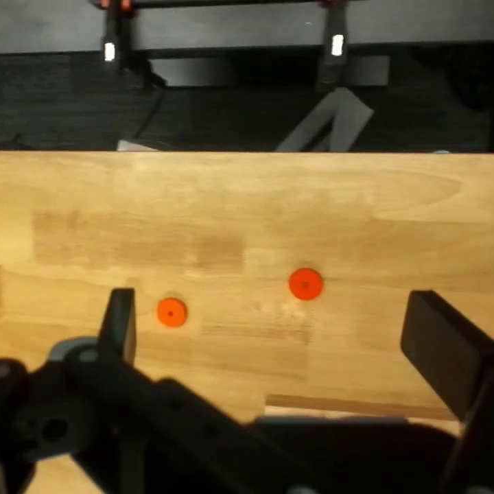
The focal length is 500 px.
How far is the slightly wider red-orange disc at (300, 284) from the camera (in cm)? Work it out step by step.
True size: about 3.9 cm
Edge pixels: (288, 284), (323, 284)
Size in the image = 323 - 288 = 35 px
Depth = focal length * true size / size in the image = 500 * 3.9 / 35 = 55.7 cm
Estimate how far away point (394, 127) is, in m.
1.210
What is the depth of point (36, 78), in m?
1.386
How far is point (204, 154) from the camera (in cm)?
58.1
